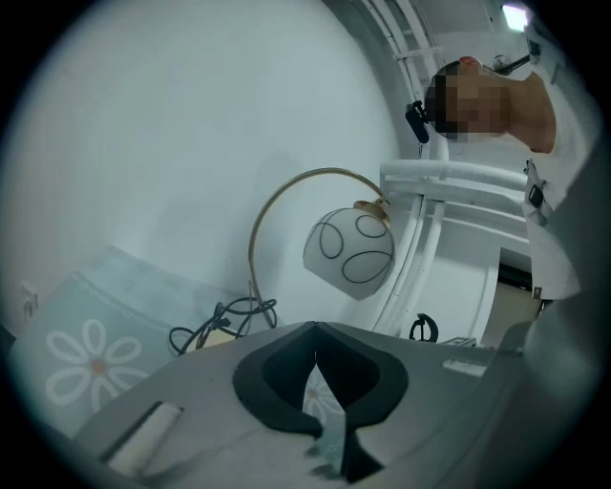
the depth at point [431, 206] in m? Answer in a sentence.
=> The camera sees point [431, 206] at a depth of 1.067 m.
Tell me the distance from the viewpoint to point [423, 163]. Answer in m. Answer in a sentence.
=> The distance between the camera and point [423, 163] comes out to 0.852 m.
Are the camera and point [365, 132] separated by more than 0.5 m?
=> Yes.
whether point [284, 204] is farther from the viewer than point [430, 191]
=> No.
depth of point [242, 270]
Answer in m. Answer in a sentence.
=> Point [242, 270] sits 0.516 m from the camera.
